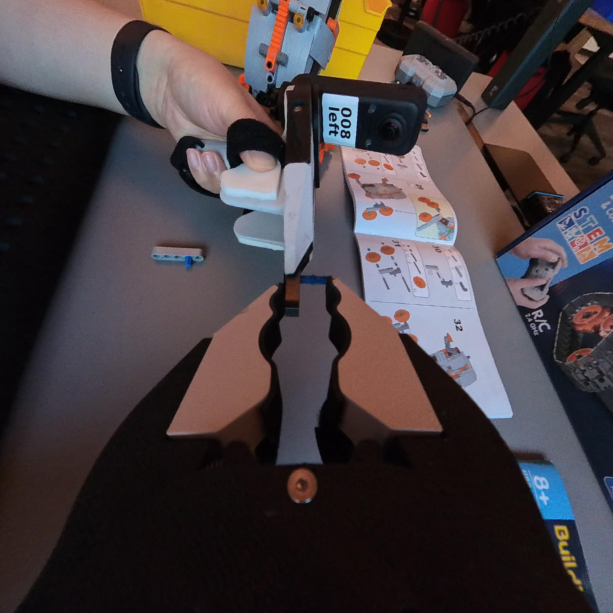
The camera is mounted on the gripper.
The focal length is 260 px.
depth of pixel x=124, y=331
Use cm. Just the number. 18.4
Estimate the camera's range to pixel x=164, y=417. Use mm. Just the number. 67
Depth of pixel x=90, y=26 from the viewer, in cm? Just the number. 19.0
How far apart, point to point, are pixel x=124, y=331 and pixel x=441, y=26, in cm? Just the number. 402.7
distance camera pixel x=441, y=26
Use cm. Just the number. 260.5
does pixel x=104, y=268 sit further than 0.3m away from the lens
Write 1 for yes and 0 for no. 0
